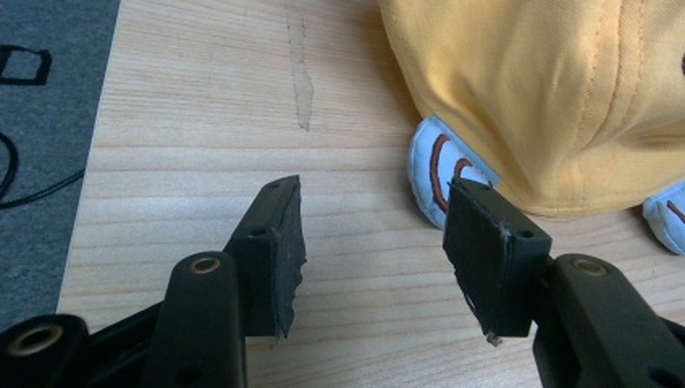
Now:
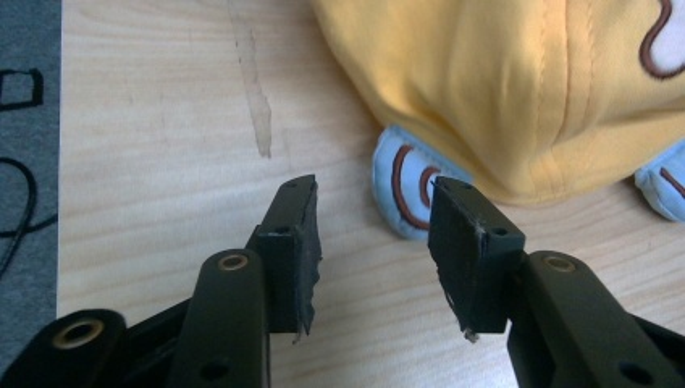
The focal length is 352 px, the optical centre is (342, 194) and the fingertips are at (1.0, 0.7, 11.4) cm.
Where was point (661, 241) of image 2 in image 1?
[664, 271]
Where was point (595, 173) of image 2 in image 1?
[611, 193]
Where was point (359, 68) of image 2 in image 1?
[413, 55]
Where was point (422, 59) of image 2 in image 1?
[474, 54]
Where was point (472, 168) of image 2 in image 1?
[501, 168]
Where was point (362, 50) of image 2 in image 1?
[420, 38]
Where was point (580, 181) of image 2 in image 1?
[597, 199]
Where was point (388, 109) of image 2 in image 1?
[433, 98]
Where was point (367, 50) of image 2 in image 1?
[424, 39]
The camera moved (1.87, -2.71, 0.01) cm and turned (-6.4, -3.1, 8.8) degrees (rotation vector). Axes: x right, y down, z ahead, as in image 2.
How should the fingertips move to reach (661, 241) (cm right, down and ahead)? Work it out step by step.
Same point in image 1: (664, 271)
Lens distortion: small
Corrected for the turn = (664, 271) rotated by (6.4, 3.1, -8.8) degrees = (703, 180)
Parallax in y = 180 - 241 = -61 px
Pixels from centre = 180 - 194 = -14 px
Depth = (focal length · move down - pixels from centre · move ahead) / parallax = (352 · (-2.71) - (-14) · 0.01) / (-61) = (-953.92 - (-0.14)) / (-61) = -953.78 / (-61) = 15.6 cm
Right of the camera ≈ 14.3 cm
Down from the camera ≈ 2.1 cm
From the fingertips = (right, down, depth) - fingertips = (14.3, 2.1, 15.6) - (1.0, 0.7, 11.4) = (13.3, 1.4, 4.2) cm
If I closed now, would that point be between the fingertips? no
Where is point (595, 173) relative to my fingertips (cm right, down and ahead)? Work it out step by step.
Same point in image 1: (611, 193)
Lens distortion: small
Corrected for the turn = (611, 193) rotated by (6.4, 3.1, -8.8) degrees = (640, 107)
Parallax in y = 107 - 173 = -66 px
Pixels from centre = 107 - 194 = -87 px
Depth = (focal length · move down - pixels from centre · move ahead) / parallax = (352 · (-2.71) - (-87) · 0.01) / (-66) = (-953.92 - (-0.87)) / (-66) = -953.05 / (-66) = 14.4 cm
Right of the camera ≈ 10.5 cm
Down from the camera ≈ -0.9 cm
From the fingertips = (right, down, depth) - fingertips = (10.5, -0.9, 14.4) - (1.0, 0.7, 11.4) = (9.5, -1.6, 3.0) cm
If I closed now, would that point be between the fingertips? no
